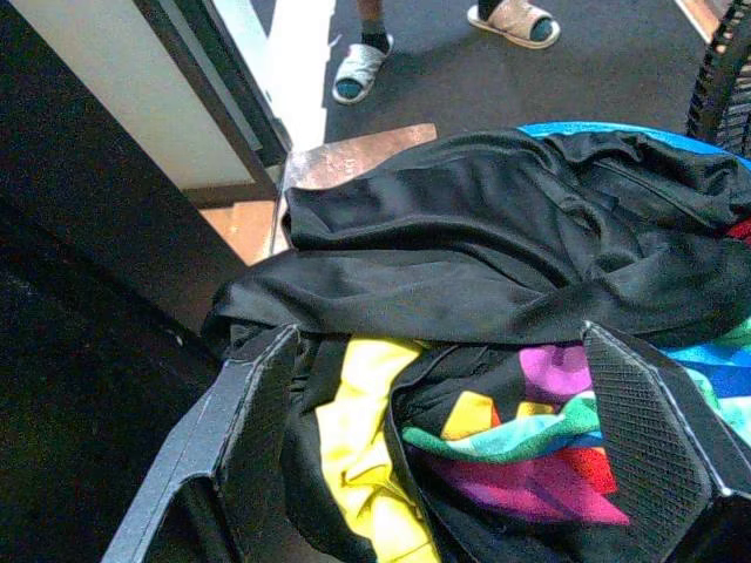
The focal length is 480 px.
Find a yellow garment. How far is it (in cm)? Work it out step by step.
Pixel: (471, 416)
Edges: (464, 436), (477, 393)
Size in pixels = sqrt((477 - 464)^2 + (436 - 393)^2) = 45 px
True size ≈ 1.8 cm
Distance from the camera = focal length * true size / size in pixels = 480 * 1.8 / 45 = 19.2 cm
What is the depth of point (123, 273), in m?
0.266
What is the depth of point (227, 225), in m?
1.102
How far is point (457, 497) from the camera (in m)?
0.196
